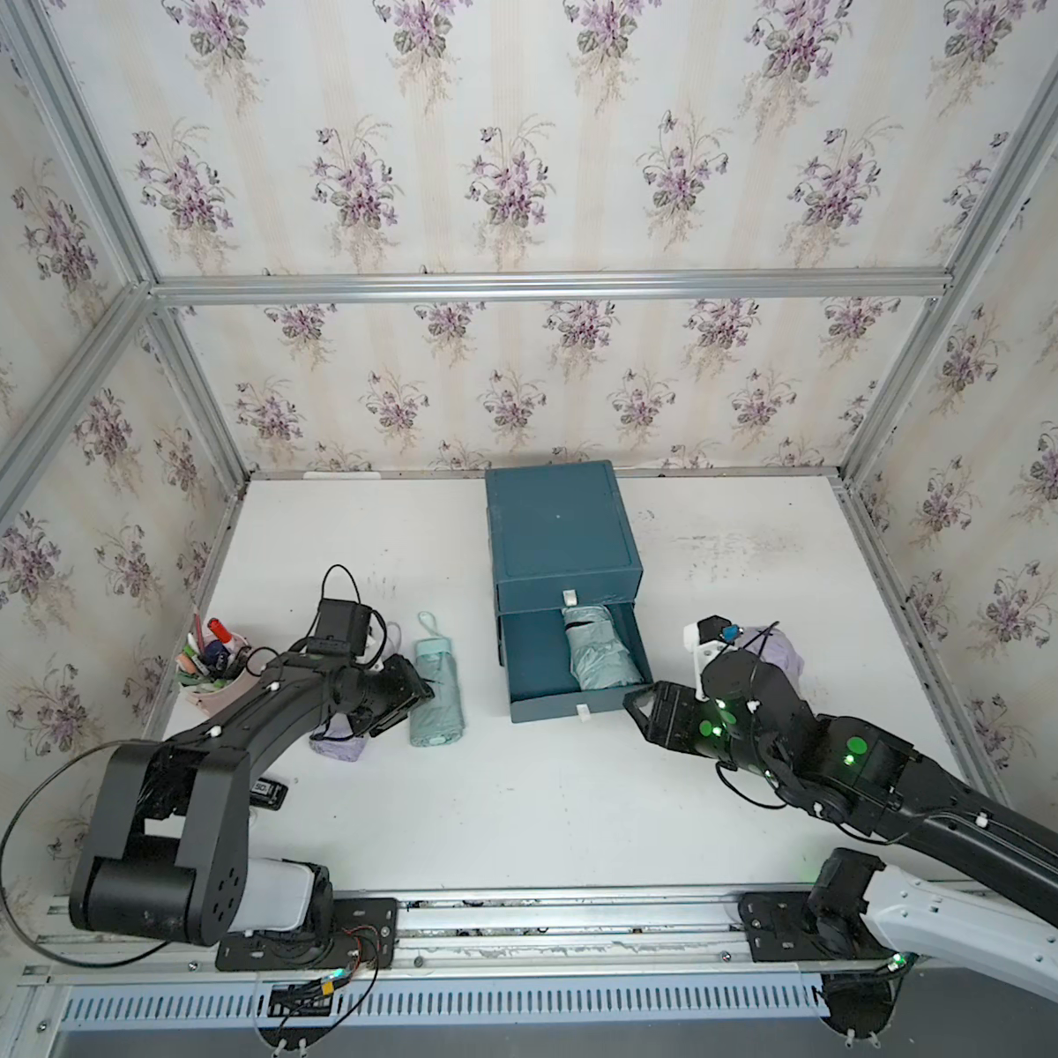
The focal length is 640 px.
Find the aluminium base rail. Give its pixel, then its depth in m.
(596, 933), 0.761 m
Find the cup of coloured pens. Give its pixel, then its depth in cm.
(208, 648), 87.8 cm
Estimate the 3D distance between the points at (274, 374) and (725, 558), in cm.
83.6
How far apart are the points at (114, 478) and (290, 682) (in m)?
0.515
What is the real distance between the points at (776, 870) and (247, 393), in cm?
109.2
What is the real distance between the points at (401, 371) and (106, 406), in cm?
44.0
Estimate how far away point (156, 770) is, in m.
0.469
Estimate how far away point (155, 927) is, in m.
0.420
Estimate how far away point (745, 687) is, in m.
0.553
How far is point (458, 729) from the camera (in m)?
0.889
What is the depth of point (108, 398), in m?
0.901
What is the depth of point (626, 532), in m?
0.850
